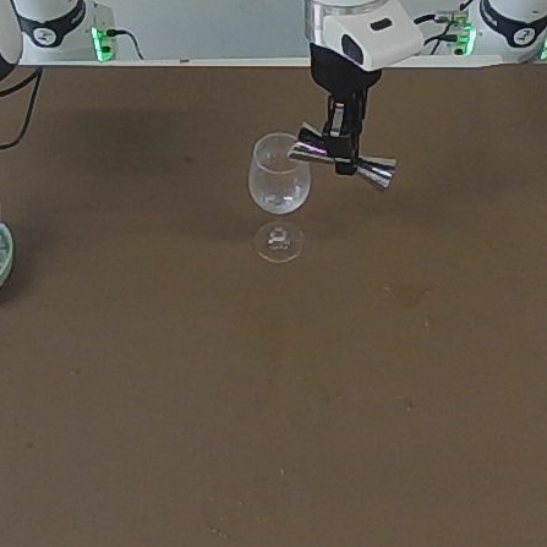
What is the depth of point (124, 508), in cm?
83.7
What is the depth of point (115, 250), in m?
1.033
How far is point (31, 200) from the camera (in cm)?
108.0
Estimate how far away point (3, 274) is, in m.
0.974
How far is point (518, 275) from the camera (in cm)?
102.1
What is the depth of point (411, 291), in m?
1.003
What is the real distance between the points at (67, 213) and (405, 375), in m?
0.519
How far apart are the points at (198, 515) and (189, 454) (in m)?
0.069
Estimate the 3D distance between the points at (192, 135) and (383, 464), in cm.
56.3
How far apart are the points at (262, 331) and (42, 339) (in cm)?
27.9
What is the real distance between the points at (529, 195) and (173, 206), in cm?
51.9
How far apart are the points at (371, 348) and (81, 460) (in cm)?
37.3
